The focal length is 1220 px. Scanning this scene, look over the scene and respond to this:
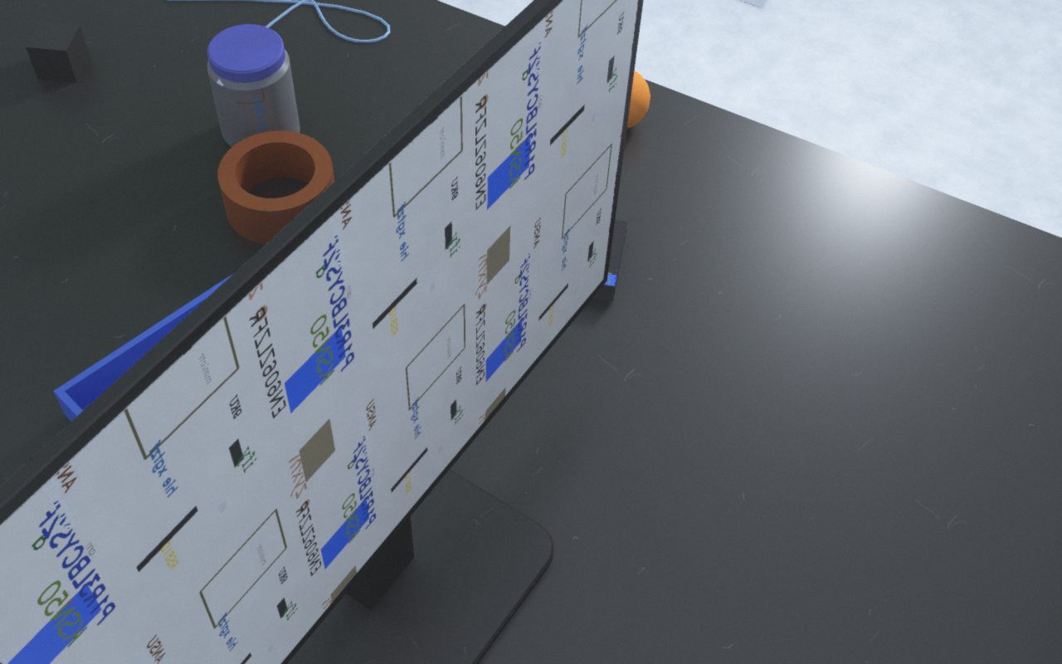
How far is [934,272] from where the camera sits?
1.18 metres

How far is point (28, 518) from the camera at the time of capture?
0.49 metres

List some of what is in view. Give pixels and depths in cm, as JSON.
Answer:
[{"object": "jar", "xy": [251, 83], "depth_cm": 116.4}]

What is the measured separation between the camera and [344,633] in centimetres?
92.3

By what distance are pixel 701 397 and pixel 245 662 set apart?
48.8 centimetres

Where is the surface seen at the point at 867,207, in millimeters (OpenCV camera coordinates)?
(340, -125, 1229)

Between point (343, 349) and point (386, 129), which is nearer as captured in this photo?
point (343, 349)

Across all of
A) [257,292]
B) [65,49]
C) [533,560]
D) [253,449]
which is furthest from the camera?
[65,49]

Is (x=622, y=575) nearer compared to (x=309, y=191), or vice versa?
(x=622, y=575)

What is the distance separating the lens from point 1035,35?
273.2cm

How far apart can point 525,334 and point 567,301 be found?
0.07 meters

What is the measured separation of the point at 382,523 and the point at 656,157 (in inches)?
22.72

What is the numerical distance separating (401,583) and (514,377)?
18.5cm

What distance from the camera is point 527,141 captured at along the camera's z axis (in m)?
0.74

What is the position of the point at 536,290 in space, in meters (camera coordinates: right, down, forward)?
(0.004, -0.030, 0.884)

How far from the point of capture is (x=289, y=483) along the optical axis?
0.68m

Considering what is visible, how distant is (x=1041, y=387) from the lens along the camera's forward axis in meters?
1.10

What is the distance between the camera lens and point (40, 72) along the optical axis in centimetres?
129.6
